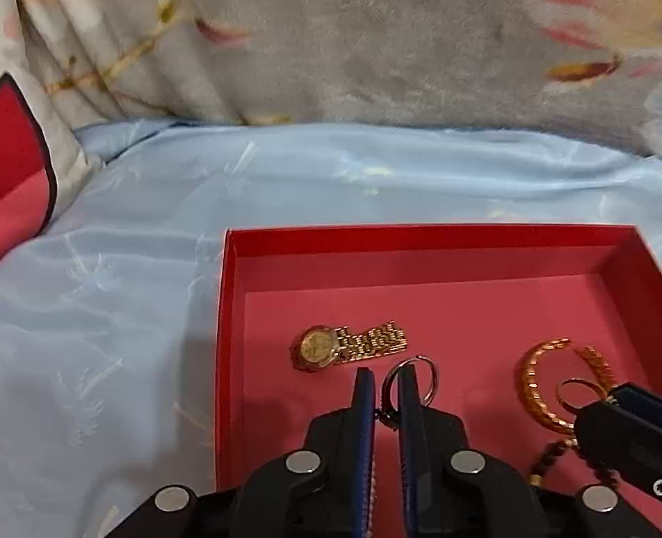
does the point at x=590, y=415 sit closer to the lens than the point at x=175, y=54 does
Yes
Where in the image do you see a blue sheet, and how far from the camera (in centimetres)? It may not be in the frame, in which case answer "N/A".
x=36, y=372, 19.3 cm
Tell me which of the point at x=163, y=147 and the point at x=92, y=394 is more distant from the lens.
Between the point at x=163, y=147 and the point at x=92, y=394, the more distant from the lens is the point at x=163, y=147.
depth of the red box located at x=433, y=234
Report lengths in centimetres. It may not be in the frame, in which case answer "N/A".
The distance from the camera to the red box located at x=433, y=234 is 21.3 cm.
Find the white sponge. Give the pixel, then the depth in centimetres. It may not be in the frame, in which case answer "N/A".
N/A
